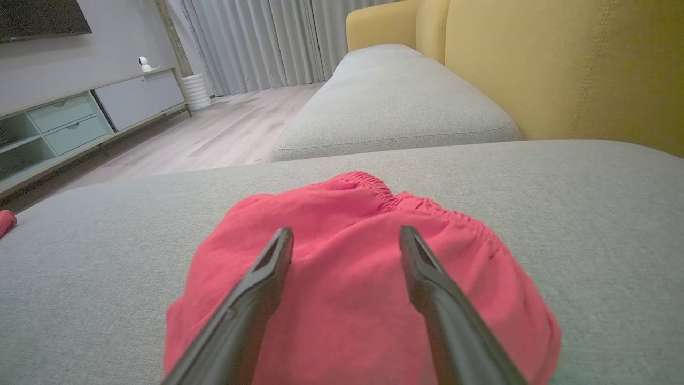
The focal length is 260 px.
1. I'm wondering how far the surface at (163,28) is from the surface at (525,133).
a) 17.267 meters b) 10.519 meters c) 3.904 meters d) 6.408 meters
c
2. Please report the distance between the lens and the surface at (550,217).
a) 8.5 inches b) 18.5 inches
a
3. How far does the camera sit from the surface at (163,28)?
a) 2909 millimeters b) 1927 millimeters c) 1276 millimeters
a
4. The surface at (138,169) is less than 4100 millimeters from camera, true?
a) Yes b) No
a
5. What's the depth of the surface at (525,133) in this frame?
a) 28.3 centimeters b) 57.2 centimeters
b
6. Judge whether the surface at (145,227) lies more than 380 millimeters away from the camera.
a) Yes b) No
b
